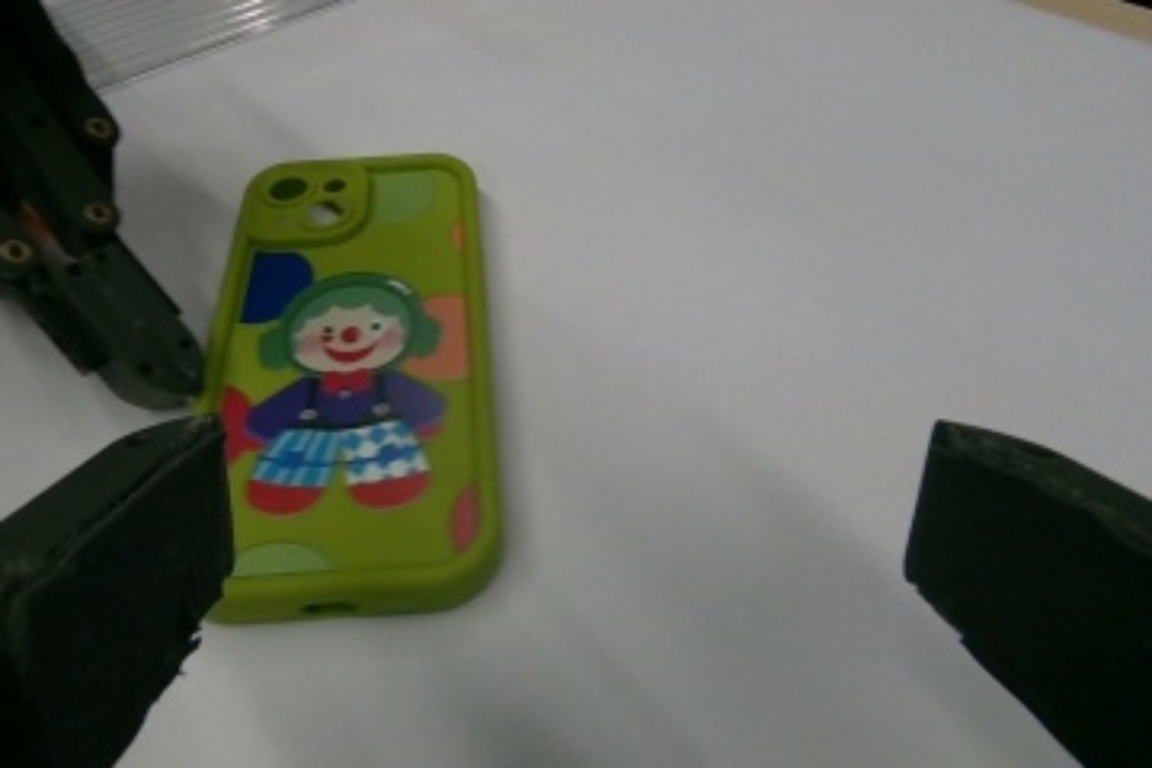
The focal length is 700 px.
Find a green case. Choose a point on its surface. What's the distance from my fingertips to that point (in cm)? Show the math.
Where the fingertips would meet: at (553, 424), depth ≈ 11.2 cm
Green case: at (347, 395), depth ≈ 17.6 cm
Forward = object depth - fingertip depth = 17.6 - 11.2 = 6.4 cm
Right of the fingertips ≈ -4.7 cm
Down from the fingertips ≈ -0.4 cm
Distance = sqrt(forward^2 + right^2 + down^2) = sqrt(6.4^2 + (-4.7)^2 + (-0.4)^2) = 8.0 cm
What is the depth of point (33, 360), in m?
0.203
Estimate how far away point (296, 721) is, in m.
0.140
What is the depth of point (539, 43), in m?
0.305
